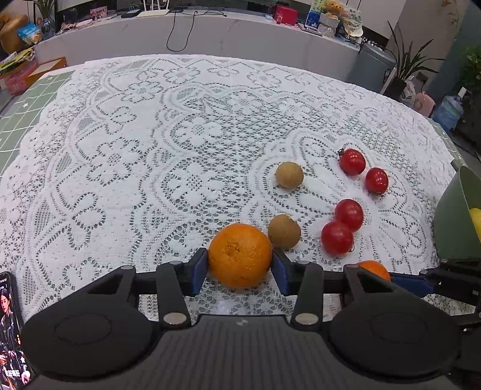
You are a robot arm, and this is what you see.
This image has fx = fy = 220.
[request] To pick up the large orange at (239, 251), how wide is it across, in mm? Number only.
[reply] 40
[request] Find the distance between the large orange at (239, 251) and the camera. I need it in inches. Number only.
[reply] 5.3
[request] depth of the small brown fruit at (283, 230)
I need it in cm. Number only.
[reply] 17.2
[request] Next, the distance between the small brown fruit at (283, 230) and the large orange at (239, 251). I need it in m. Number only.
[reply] 0.050
